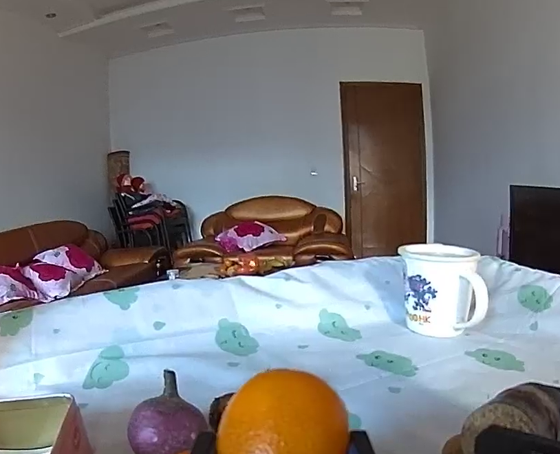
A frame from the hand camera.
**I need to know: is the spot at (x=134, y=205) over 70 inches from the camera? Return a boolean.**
true

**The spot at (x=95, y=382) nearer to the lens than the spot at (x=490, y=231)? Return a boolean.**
true

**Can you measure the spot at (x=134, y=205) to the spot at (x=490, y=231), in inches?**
My estimate is 129.0 inches.

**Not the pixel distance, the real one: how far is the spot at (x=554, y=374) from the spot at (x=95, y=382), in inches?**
17.7 inches or so.

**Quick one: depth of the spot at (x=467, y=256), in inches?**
About 18.8 inches from the camera.

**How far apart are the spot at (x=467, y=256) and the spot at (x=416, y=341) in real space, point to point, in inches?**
roughly 5.1 inches

